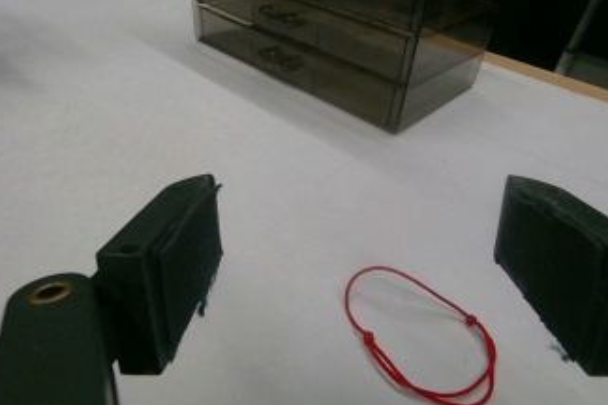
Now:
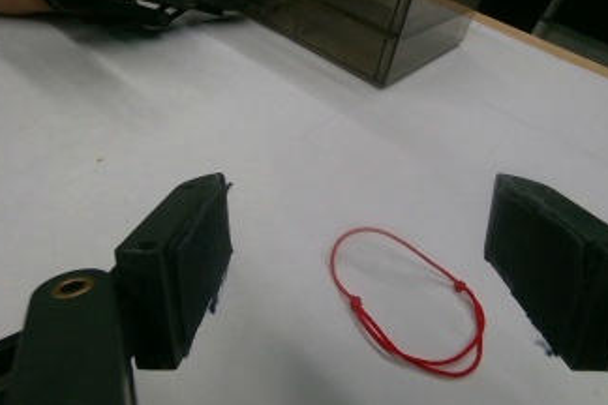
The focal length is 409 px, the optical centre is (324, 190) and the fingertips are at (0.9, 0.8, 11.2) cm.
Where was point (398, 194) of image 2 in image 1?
[411, 233]
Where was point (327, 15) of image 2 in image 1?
[341, 71]
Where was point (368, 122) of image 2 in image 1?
[382, 167]
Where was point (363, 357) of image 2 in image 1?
[374, 388]
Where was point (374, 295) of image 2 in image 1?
[386, 330]
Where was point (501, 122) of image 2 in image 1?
[514, 159]
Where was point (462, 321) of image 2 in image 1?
[474, 354]
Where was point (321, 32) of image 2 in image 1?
[337, 86]
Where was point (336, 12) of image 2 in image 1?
[349, 67]
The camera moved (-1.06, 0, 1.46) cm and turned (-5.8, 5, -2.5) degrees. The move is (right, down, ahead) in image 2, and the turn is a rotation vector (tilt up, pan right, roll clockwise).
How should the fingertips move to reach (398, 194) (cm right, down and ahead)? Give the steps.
Match in image 1: (411, 233)
Lens distortion: small
Without the rotation = (411, 233) rotated by (5.8, -5, 2.5) degrees = (373, 194)
Shift in x = 373 - 398 = -25 px
Pixels from centre = 373 - 324 = 49 px
Depth = (focal length · move right - pixels from centre · move ahead) / shift = (409 · (-1.06) - 49 · 1.46) / (-25) = (-433.54 - 71.54) / (-25) = -505.08 / (-25) = 20.2 cm
Right of the camera = (x - centre x) · depth / focal length = (398 - 324) · 20.2 / 409 = 3.7 cm
Down from the camera = (y - centre y) · depth / focal length = (194 - 190) · 20.2 / 409 = 0.2 cm
From the fingertips = (right, down, depth) - fingertips = (3.7, 0.2, 20.2) - (0.9, 0.8, 11.2) = (2.8, -0.6, 9.0) cm
Would the fingertips close on that exact spot? no
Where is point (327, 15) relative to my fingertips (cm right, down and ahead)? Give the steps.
Match in image 1: (341, 71)
Lens distortion: small
Without the rotation = (341, 71) rotated by (5.8, -5, 2.5) degrees = (312, 25)
Shift in x = 312 - 327 = -15 px
Pixels from centre = 312 - 324 = -12 px
Depth = (focal length · move right - pixels from centre · move ahead) / shift = (409 · (-1.06) - (-12) · 1.46) / (-15) = (-433.54 - (-17.52)) / (-15) = -416.02 / (-15) = 27.7 cm
Right of the camera = (x - centre x) · depth / focal length = (327 - 324) · 27.7 / 409 = 0.2 cm
Down from the camera = (y - centre y) · depth / focal length = (15 - 190) · 27.7 / 409 = -11.9 cm
From the fingertips = (right, down, depth) - fingertips = (0.2, -11.9, 27.7) - (0.9, 0.8, 11.2) = (-0.7, -12.7, 16.5) cm
Would the fingertips close on that exact spot? no
